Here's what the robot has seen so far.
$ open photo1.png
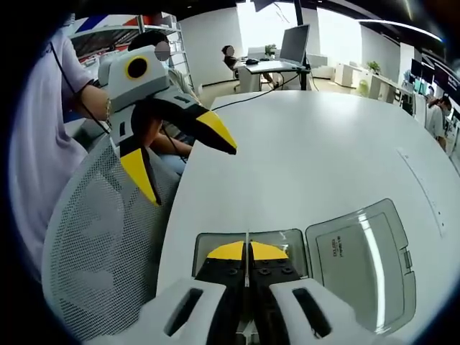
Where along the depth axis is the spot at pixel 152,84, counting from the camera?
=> 13.3 cm
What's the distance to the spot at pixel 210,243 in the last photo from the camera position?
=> 15.2 cm
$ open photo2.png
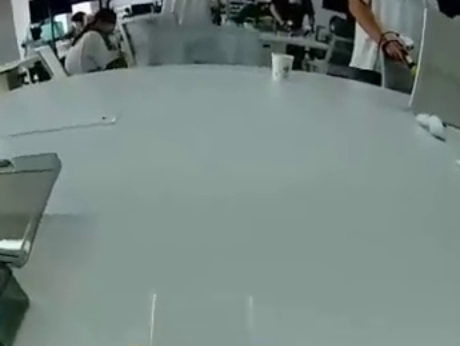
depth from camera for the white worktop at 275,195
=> 32.3 cm
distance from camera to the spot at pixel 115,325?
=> 17.1 cm
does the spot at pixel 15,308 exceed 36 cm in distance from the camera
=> nope
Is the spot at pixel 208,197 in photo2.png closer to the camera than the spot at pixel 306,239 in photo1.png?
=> nope
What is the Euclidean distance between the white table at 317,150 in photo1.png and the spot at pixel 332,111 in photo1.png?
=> 26.8 cm
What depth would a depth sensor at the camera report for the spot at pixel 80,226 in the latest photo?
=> 26.0 cm
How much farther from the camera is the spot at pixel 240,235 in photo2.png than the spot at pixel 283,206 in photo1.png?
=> 4.3 cm
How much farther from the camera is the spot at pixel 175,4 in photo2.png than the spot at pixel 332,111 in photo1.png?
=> 160.8 cm
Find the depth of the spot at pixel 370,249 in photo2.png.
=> 25.8 cm
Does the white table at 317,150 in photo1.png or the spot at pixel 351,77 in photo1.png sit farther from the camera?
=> the spot at pixel 351,77 in photo1.png
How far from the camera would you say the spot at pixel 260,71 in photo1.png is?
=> 56.5 cm
